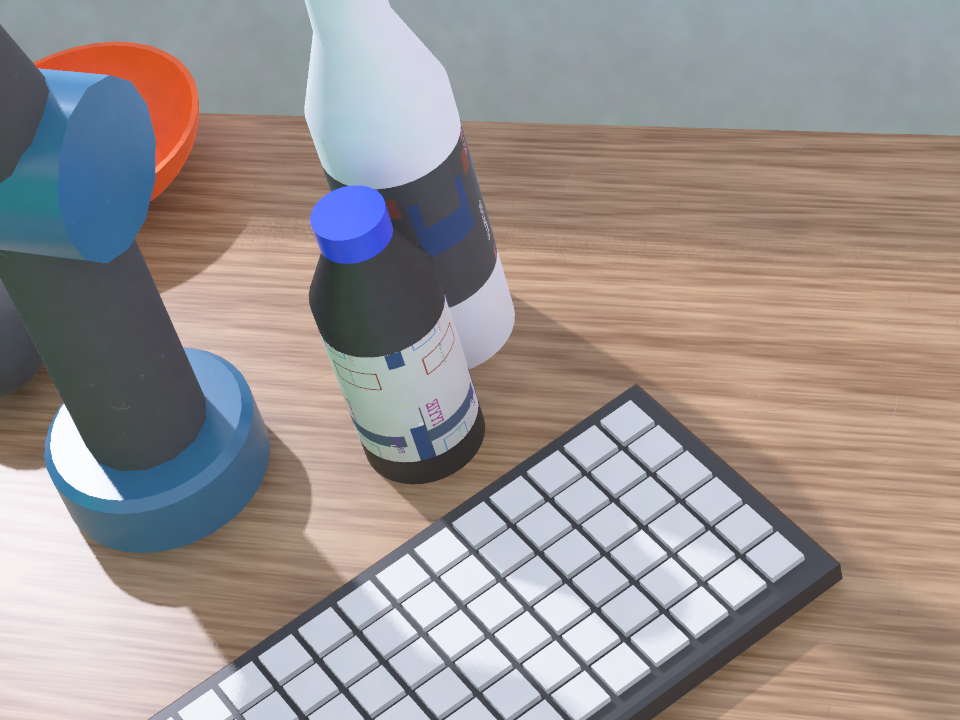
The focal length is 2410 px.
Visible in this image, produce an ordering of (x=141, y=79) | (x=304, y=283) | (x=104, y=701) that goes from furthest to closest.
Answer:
(x=141, y=79) → (x=304, y=283) → (x=104, y=701)

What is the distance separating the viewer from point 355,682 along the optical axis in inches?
36.87

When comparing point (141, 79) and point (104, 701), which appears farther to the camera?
point (141, 79)

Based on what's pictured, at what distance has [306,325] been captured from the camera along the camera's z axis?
1.092 metres

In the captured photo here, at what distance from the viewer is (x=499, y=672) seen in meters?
0.922

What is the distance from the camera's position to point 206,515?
100.8cm

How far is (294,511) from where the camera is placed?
1.020 m

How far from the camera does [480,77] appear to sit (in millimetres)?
1331

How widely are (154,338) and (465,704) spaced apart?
0.636 ft

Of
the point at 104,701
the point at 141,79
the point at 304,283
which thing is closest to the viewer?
the point at 104,701

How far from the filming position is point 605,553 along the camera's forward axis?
0.953 meters

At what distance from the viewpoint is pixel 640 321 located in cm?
105.1

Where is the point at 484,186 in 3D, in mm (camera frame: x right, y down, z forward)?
(2, -81, 1129)

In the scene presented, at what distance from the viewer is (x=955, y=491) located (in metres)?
0.956

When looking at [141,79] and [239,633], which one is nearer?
[239,633]

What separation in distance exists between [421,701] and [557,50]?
484mm

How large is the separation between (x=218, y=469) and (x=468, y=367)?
123 millimetres

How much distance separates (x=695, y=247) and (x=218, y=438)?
23.1cm

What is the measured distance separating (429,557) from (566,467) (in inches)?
2.67

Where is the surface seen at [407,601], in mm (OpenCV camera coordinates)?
(-29, 95, 954)

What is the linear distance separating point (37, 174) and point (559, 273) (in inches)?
11.39

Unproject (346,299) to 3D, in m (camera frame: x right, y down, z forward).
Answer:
(-0.052, -0.024, 0.943)
